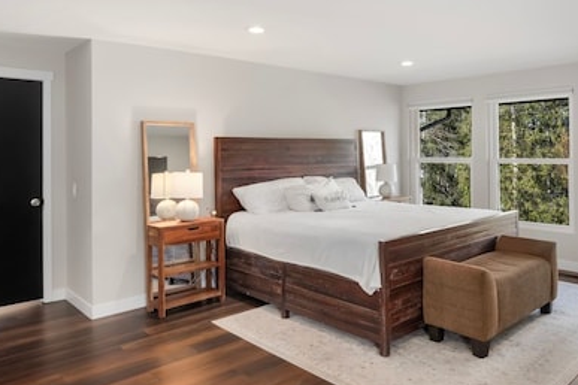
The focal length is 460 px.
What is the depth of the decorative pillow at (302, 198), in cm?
469.9
